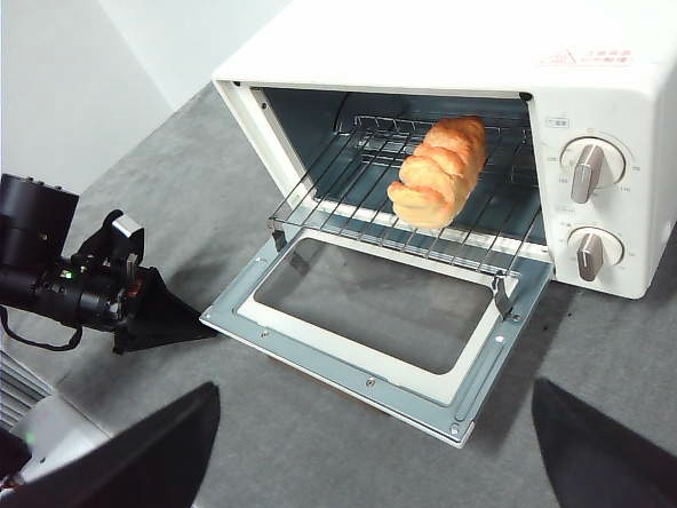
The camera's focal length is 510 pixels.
(1) From the tips of the fingers, how far forward along the approach axis is the bread @ (440, 173)?
1. 16.2cm
2. 96.8cm
3. 53.4cm
4. 29.4cm
Solution: 4.
(2) how far do I still have to push forward to be even with the oven @ (480, 68)
1. 71.8cm
2. 41.3cm
3. 23.8cm
Solution: 3.
(3) left or right for the bread @ (440, 173)
1. left
2. right
Solution: 2.
(4) Up or down relative to the camera picture to get the arm pointing at the oven @ (480, 68)?
1. down
2. up
Solution: 2.
